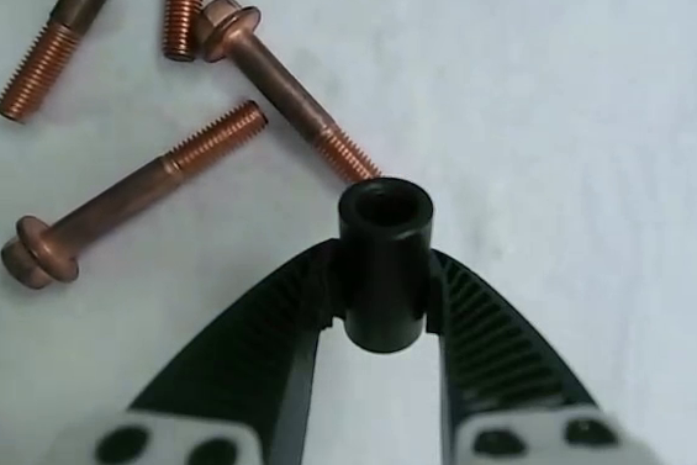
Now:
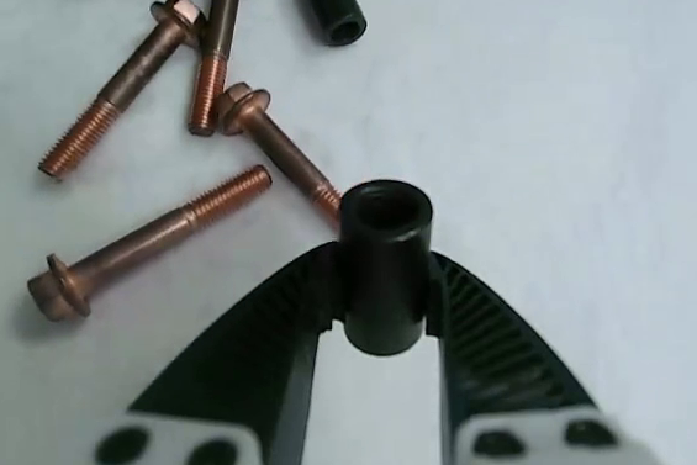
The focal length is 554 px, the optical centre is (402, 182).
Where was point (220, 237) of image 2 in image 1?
[212, 186]
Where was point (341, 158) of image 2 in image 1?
[349, 87]
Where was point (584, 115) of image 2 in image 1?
[651, 26]
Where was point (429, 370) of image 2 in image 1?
hidden
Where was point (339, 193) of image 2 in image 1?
[347, 137]
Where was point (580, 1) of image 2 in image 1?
out of view
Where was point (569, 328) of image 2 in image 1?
[601, 289]
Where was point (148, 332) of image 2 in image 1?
[142, 292]
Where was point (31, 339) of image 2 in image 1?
[20, 300]
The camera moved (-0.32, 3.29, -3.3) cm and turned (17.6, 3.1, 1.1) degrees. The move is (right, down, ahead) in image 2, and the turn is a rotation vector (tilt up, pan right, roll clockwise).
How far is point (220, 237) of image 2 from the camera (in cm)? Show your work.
Match in image 1: (212, 186)
Lens distortion: small
With the camera's turn undone = (212, 186) rotated by (-17.6, -3.1, -1.1) degrees = (168, 369)
Shift in y = 369 - 237 = 132 px
Pixels from centre = 369 - 182 = 187 px
Depth = (focal length * move down - pixels from centre * move ahead) / shift = (554 * 3.29 - 187 * (-3.3)) / 132 = (1822.66 - (-617.1)) / 132 = 2439.76 / 132 = 18.5 cm
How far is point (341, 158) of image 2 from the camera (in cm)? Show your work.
Match in image 1: (349, 87)
Lens distortion: small
With the camera's turn undone = (349, 87) rotated by (-17.6, -3.1, -1.1) degrees = (318, 260)
Shift in y = 260 - 158 = 102 px
Pixels from centre = 260 - 182 = 78 px
Depth = (focal length * move down - pixels from centre * move ahead) / shift = (554 * 3.29 - 78 * (-3.3)) / 102 = (1822.66 - (-257.4)) / 102 = 2080.06 / 102 = 20.4 cm
